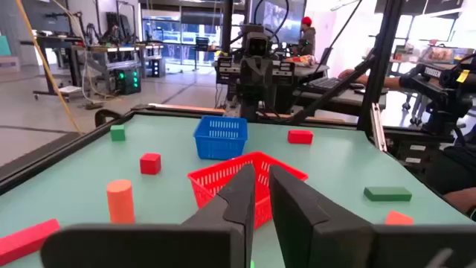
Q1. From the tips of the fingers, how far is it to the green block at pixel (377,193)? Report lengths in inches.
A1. approximately 15.3 inches

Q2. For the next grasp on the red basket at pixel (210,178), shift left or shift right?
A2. left

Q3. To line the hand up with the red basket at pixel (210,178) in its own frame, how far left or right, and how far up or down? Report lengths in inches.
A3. left: 2.2 inches and down: 5.3 inches

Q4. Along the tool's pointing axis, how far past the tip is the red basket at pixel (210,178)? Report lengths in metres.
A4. approximately 0.236 metres

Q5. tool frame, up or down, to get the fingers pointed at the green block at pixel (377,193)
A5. down

